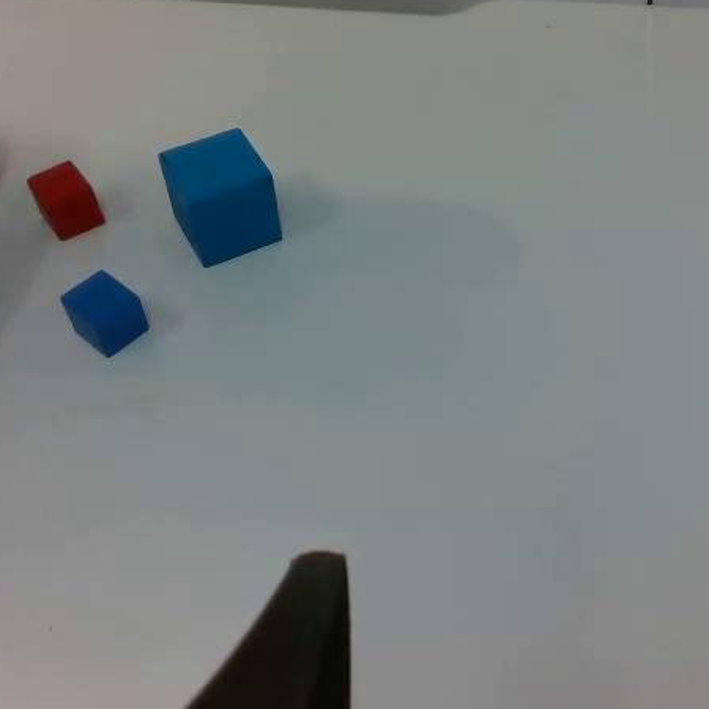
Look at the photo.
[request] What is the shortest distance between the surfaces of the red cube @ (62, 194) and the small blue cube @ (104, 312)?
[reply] 7.0 cm
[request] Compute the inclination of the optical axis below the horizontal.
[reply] 49 degrees
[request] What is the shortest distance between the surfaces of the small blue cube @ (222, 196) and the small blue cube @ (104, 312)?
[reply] 4.6 cm
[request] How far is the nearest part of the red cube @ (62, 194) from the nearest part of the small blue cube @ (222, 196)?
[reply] 4.9 cm
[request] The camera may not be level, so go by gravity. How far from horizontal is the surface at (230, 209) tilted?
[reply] 86 degrees
